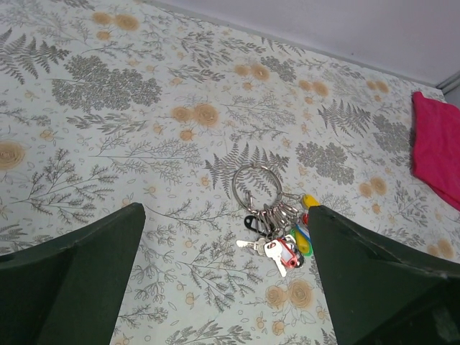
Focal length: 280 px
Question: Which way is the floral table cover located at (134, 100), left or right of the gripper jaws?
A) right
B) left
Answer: B) left

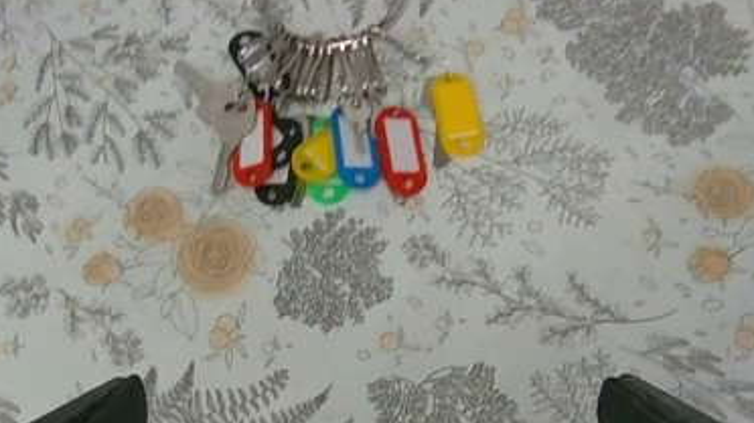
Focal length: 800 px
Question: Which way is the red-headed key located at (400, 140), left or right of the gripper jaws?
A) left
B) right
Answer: B) right

